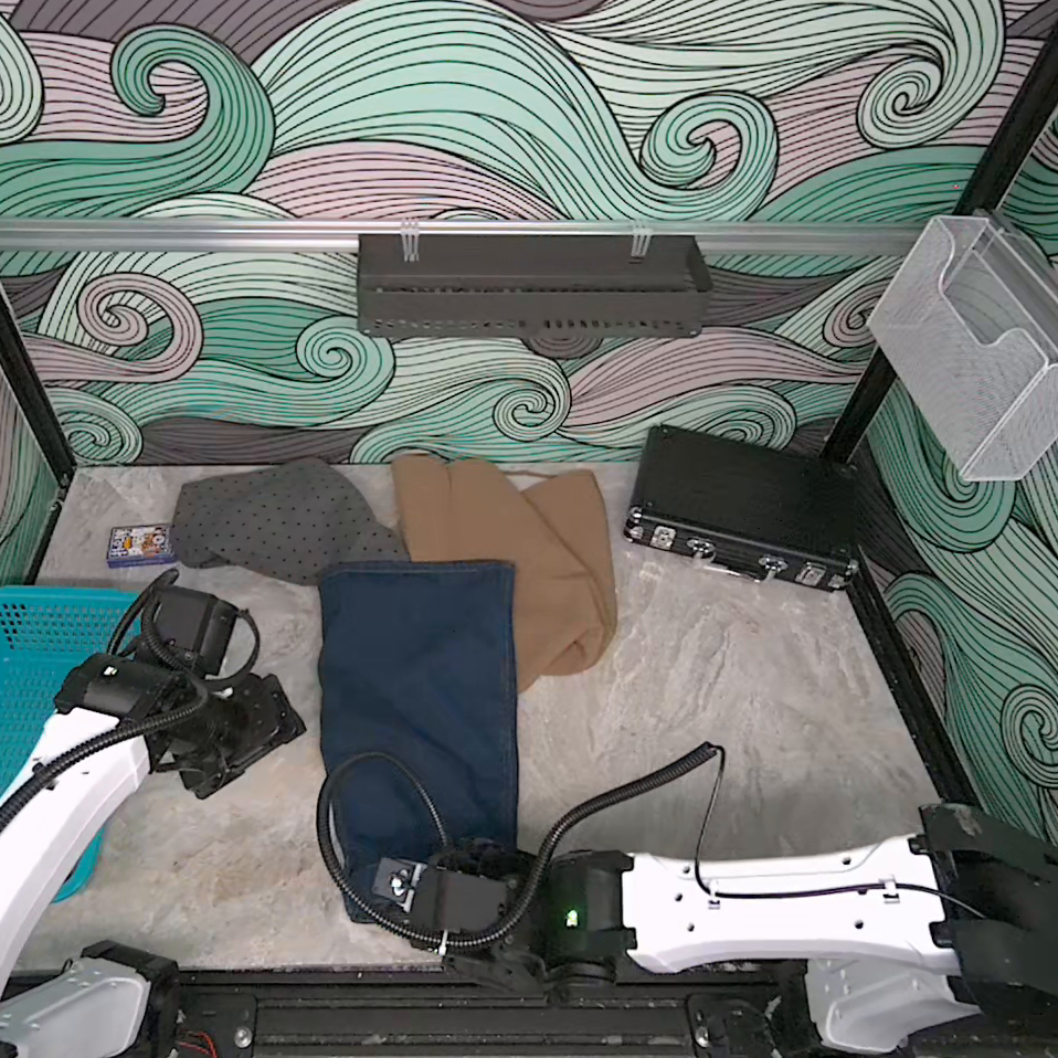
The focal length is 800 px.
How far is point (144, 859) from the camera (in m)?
0.859
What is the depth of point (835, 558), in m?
1.049
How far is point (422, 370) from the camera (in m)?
1.153
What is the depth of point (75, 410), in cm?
120.0
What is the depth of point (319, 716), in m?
0.955
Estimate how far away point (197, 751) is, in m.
0.671
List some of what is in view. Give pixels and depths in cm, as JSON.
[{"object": "small playing card box", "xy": [126, 546], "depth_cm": 111.5}]
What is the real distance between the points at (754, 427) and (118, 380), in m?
0.964
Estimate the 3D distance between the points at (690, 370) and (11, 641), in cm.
98.5
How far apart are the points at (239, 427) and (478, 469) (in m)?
0.372
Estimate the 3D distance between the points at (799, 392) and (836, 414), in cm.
7.3
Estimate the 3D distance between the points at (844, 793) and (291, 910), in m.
0.628
